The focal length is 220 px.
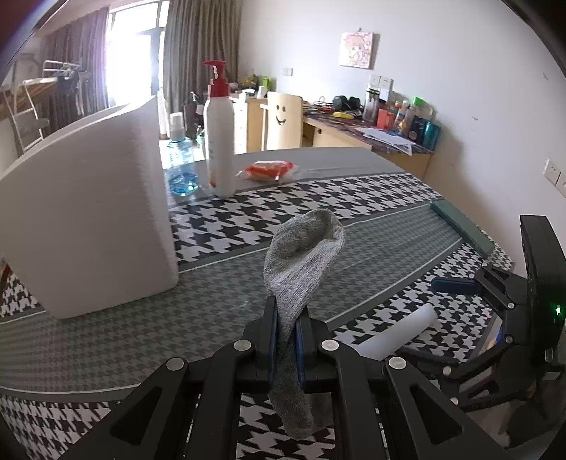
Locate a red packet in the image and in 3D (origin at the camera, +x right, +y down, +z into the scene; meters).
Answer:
[269,170], at (-0.022, -0.096, 0.347)

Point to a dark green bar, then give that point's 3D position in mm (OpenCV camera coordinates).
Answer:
(461, 226), at (329, -15, 306)

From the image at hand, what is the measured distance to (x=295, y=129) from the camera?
3.296 feet

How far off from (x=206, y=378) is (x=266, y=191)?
297 mm

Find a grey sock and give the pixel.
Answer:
(300, 258)

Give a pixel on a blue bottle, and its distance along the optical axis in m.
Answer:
(181, 164), 0.286 m

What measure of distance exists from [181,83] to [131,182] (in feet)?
11.644

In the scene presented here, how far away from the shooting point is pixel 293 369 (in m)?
0.092

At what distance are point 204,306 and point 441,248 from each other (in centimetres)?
32.6

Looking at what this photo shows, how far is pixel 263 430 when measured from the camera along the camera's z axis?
100mm

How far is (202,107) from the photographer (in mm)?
2481

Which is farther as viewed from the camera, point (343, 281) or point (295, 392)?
point (343, 281)

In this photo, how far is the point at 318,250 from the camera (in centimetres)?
13.3

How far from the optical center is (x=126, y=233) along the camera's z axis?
0.127m

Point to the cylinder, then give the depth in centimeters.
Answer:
(396,332), 15.8 centimeters

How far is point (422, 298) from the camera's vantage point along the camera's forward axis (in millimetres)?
196

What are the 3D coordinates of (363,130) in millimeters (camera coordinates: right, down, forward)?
(356, -450, 861)

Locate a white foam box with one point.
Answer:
[86, 219]

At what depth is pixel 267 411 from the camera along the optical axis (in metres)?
0.112

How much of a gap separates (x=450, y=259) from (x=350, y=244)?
16.7cm

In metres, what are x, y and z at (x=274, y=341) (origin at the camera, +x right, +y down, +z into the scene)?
(-0.004, 0.046, 0.082)

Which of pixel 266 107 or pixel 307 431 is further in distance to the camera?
pixel 266 107

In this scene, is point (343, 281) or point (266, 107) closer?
point (343, 281)
